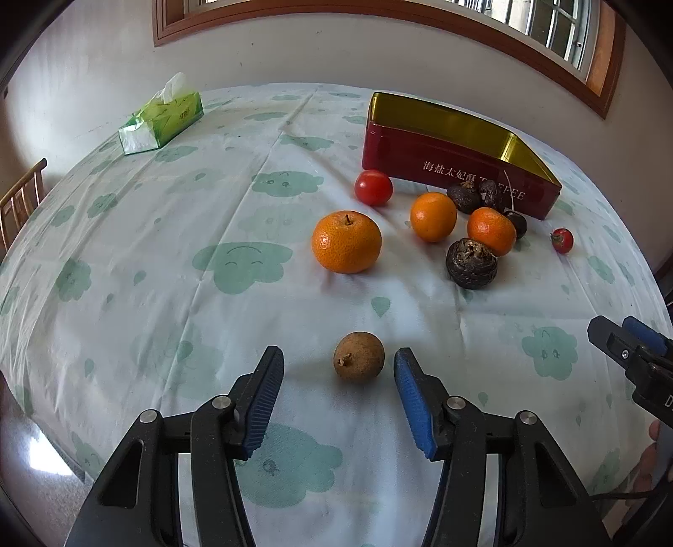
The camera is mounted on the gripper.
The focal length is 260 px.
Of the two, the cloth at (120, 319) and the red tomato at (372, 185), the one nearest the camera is the cloth.
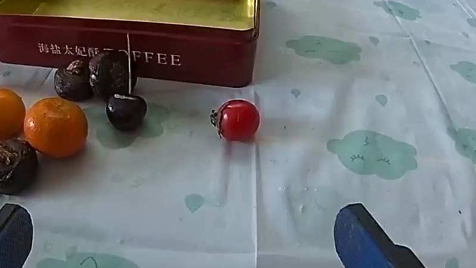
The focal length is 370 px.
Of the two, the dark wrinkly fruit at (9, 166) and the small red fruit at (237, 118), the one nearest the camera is the dark wrinkly fruit.
